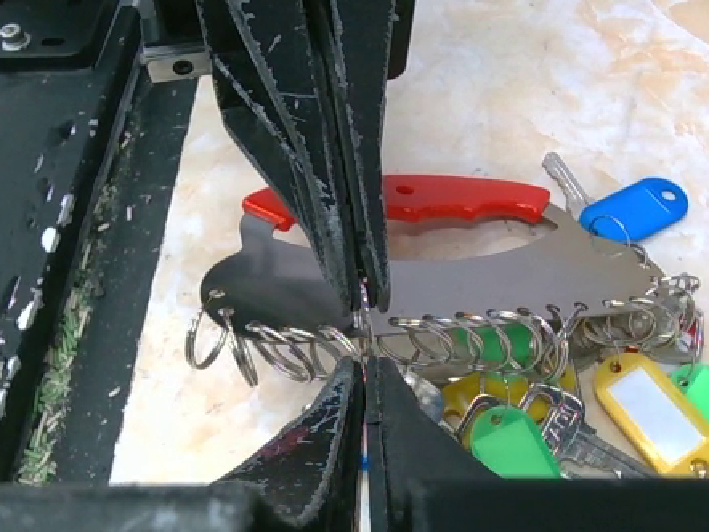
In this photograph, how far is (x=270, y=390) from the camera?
214 millimetres

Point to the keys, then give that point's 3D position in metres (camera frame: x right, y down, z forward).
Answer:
(648, 411), at (0.093, 0.046, 0.192)

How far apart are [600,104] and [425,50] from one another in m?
0.085

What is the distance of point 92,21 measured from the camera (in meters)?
0.312

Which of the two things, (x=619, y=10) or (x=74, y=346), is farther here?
(x=619, y=10)

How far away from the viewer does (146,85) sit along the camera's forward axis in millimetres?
327

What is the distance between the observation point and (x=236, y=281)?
0.177 metres

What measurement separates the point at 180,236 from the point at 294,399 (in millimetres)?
85

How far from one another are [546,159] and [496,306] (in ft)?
0.337

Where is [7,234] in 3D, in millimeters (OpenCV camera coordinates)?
(-138, -12, 257)

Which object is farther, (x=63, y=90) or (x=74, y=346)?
(x=63, y=90)

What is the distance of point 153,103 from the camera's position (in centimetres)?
32.0

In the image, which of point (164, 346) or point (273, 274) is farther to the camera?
point (164, 346)

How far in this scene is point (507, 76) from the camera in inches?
11.34

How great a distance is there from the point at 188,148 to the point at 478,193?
128mm

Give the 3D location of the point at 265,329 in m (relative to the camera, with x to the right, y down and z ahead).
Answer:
(-0.023, 0.016, 0.164)

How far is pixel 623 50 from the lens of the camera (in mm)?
292

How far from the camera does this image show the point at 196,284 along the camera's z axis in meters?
0.240

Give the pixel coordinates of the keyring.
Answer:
[515,282]
